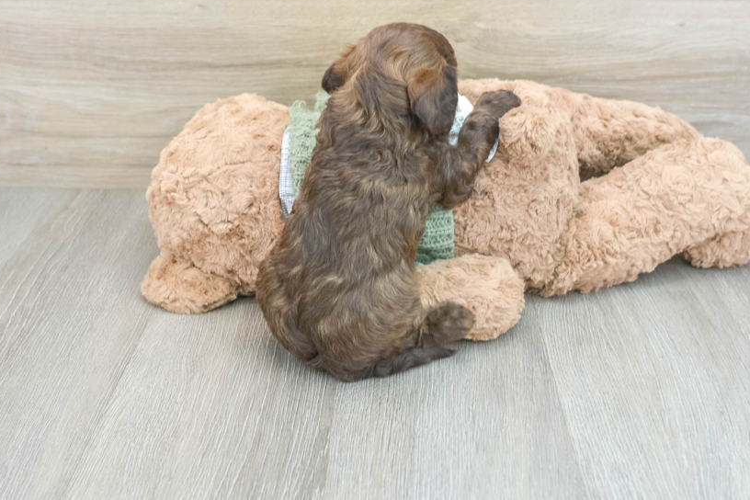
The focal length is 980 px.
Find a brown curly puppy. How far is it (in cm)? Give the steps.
Pixel: (375, 208)
Edge pixels: (334, 373), (422, 26)
Span in the image = sqrt((422 - 334)^2 + (373 - 26)^2) = 358 px
Physical span ≈ 25.3 cm
Depth = focal length * physical span / span in the image = 980 * 25.3 / 358 = 69.3 cm
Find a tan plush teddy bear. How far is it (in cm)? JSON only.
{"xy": [509, 222], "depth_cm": 75.7}
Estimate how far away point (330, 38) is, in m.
0.873
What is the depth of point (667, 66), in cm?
87.1
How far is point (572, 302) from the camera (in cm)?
78.5
